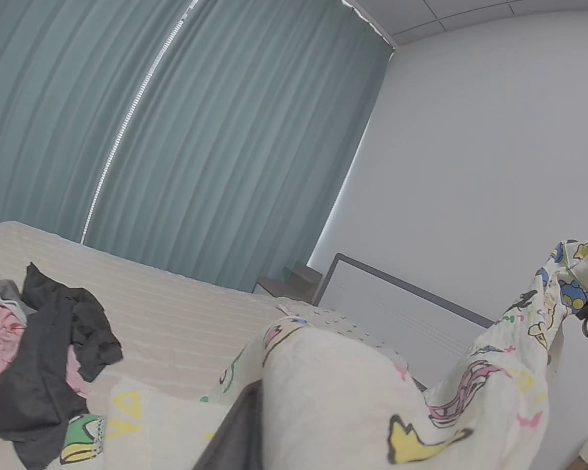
**Which one's nearer, the spot at [104, 254] or the spot at [160, 383]?
(A) the spot at [160, 383] (B) the spot at [104, 254]**
A

**How much distance separates the camera from the spot at [487, 204]?
(A) 70.7 cm (B) 121.8 cm**
B

**Does the spot at [189, 236] lie beyond 200 cm of the camera?
(A) Yes (B) No**
B

**For the log: distance between the spot at [183, 305] and the spot at [129, 182]?
(A) 88.2 cm (B) 180.2 cm (C) 43.2 cm (D) 368.0 cm**
A

